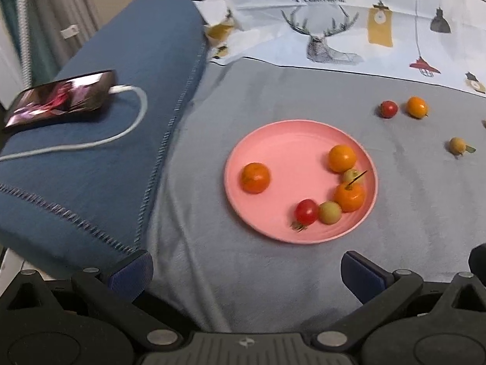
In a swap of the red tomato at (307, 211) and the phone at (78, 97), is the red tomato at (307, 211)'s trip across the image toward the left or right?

left

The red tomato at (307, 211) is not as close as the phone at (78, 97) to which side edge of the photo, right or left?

left

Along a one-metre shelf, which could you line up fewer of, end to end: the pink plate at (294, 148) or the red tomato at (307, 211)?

the pink plate

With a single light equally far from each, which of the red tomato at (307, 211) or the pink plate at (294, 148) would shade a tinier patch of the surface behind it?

the red tomato

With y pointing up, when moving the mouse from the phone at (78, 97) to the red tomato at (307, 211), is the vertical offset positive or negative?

negative

